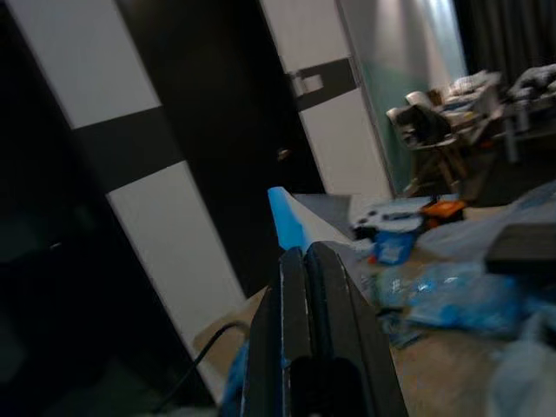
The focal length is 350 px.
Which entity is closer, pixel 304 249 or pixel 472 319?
pixel 304 249

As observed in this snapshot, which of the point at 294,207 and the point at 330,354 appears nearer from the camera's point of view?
the point at 330,354

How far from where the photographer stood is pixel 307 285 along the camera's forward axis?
86mm

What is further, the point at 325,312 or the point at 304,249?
the point at 304,249

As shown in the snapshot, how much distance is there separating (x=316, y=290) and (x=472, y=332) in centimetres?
46.0

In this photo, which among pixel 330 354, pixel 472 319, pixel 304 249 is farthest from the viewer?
pixel 472 319

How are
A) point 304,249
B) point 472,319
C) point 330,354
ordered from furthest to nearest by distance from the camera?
point 472,319 → point 304,249 → point 330,354

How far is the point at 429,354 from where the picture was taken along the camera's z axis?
457 mm

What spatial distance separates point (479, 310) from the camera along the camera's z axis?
45.5 cm

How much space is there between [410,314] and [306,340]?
502 mm

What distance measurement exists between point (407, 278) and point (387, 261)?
8.3cm

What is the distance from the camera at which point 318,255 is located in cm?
9.3

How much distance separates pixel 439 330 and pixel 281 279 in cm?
47.5

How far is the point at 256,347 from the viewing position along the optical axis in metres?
0.071

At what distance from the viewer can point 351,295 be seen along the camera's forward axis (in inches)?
3.18

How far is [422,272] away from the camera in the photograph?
0.588 metres

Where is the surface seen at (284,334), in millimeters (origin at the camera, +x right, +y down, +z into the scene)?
(1, 26, 72)

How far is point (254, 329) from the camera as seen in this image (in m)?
0.076

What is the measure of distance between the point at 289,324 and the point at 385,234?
0.683 m

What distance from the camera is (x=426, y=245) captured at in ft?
2.097

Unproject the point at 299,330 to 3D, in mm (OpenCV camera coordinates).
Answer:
(4, 26, 73)

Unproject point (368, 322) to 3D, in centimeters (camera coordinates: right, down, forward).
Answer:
(2.0, 2.5, 7.6)
